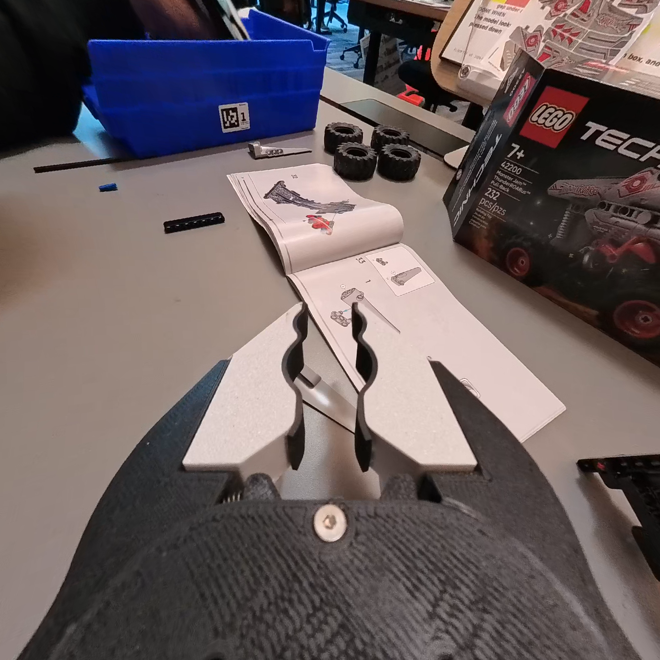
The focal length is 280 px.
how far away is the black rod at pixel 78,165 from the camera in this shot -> 0.314 metres
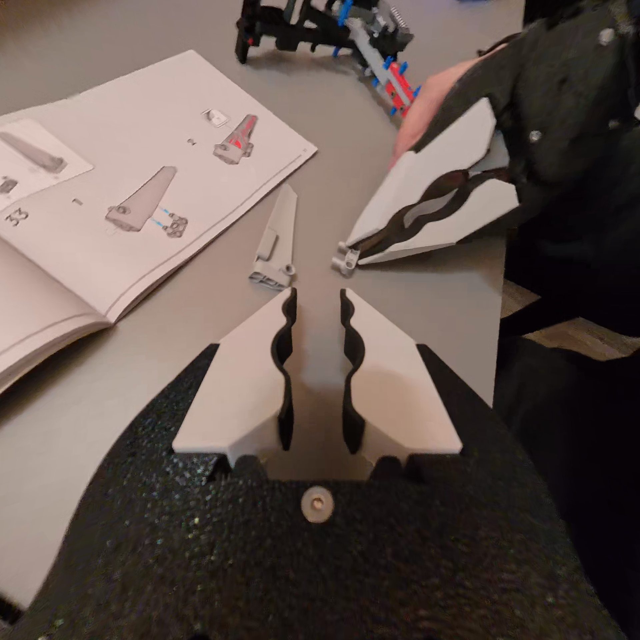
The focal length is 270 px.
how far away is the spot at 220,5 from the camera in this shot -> 0.245 metres
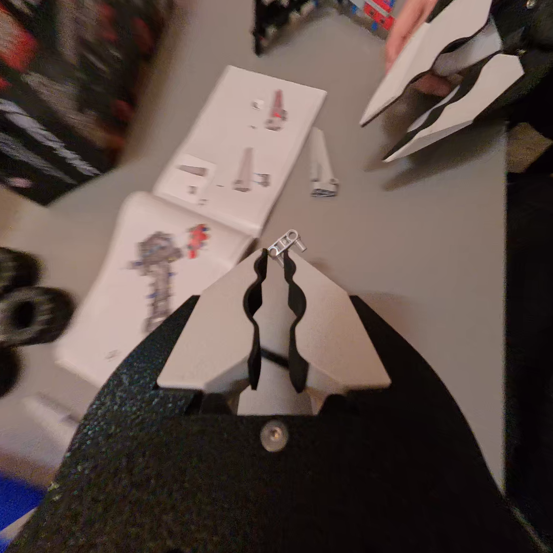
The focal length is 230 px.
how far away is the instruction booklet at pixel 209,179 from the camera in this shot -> 0.254 metres
